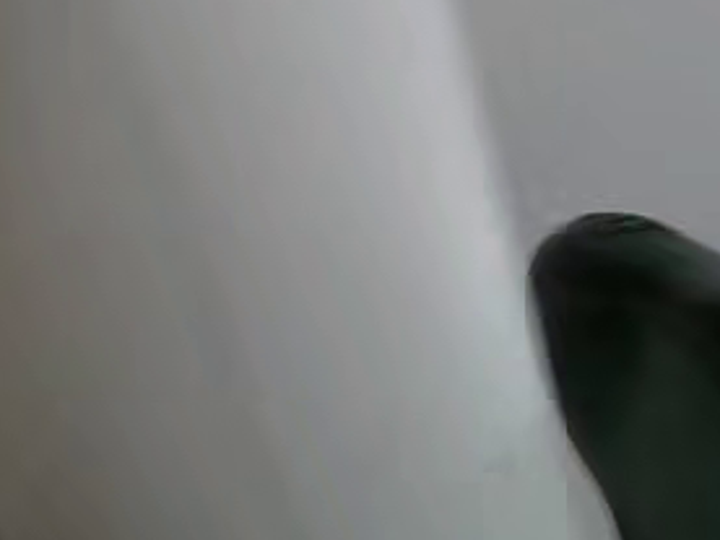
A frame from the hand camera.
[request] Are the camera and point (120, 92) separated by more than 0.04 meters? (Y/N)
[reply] Y.
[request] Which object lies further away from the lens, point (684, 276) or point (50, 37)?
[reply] Of point (684, 276) and point (50, 37), the one sitting further away is point (684, 276).
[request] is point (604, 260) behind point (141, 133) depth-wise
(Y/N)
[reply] Y.
